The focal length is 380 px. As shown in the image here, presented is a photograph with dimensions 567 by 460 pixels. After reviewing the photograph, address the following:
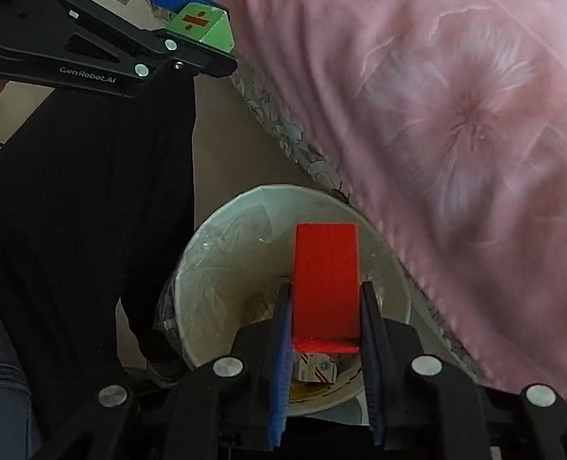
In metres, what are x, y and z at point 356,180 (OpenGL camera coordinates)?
(0.055, 0.037, -0.281)

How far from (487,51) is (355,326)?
0.17 meters

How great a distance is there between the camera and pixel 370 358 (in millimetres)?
87

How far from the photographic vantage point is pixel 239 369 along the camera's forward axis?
8.0cm

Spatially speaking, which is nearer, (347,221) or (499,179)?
(499,179)

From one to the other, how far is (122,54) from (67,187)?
18.3 cm

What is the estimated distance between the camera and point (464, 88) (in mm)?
181

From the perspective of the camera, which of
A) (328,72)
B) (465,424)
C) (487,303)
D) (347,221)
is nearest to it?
(465,424)

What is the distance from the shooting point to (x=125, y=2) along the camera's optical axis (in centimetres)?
83.3

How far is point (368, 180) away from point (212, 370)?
0.717 feet

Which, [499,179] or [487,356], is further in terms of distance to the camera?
[487,356]

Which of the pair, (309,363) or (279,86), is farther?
(309,363)

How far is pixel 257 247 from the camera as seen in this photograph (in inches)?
19.20

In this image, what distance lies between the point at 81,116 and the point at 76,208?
84mm

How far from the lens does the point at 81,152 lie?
29.0 cm

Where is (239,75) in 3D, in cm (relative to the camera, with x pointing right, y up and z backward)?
(-5.9, 19.3, -44.5)

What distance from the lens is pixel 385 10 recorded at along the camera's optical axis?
203 mm

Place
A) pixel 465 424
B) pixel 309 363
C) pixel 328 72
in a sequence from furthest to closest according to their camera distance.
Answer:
pixel 309 363 → pixel 328 72 → pixel 465 424

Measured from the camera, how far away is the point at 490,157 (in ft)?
0.58

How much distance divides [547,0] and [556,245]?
0.17 metres

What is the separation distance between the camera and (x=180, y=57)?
6.78 inches

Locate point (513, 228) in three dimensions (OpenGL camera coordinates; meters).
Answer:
(0.124, -0.001, -0.177)

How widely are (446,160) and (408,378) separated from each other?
0.517 feet
